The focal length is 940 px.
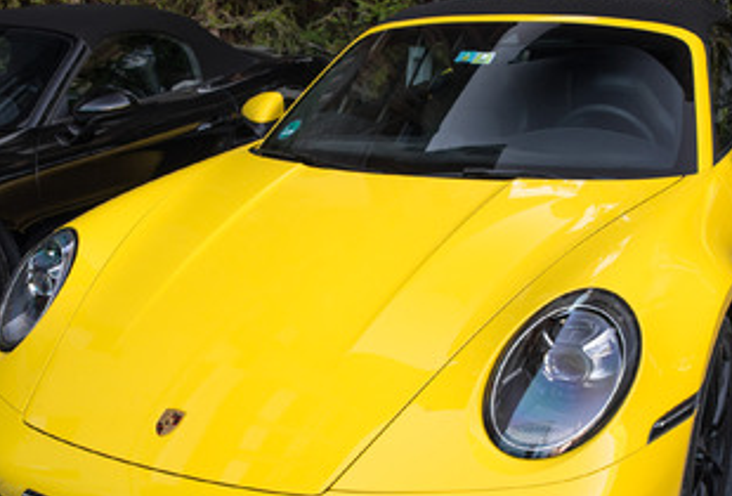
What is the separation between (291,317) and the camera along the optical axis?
6.43 ft

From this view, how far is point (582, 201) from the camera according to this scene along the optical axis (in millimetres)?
2276

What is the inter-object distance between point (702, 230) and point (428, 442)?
98 cm

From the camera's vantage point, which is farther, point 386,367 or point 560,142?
point 560,142

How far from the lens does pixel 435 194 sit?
237 centimetres

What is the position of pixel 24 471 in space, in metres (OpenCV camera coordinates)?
(-0.66, 0.43, 1.77)

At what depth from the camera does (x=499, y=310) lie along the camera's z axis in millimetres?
1904

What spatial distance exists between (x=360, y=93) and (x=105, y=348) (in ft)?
4.26

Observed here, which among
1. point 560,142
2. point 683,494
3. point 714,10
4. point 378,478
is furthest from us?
point 714,10

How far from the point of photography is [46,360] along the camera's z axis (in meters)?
2.03

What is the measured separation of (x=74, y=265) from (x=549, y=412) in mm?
1274

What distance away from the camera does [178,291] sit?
2.14 metres

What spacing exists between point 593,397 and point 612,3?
1.70 m

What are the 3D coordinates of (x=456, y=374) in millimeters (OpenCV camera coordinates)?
(170, 239, 1760)

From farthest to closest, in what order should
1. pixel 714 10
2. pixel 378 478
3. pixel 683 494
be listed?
pixel 714 10 → pixel 683 494 → pixel 378 478

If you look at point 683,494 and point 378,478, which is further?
point 683,494

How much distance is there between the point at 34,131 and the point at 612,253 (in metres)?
2.60

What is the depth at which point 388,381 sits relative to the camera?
1754mm

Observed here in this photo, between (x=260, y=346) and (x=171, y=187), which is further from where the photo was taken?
(x=171, y=187)

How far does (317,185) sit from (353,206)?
7.9 inches

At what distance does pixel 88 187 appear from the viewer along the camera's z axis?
3.99 meters

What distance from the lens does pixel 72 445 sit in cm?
177

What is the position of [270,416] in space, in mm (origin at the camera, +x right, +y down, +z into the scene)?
(-178, 313, 1718)
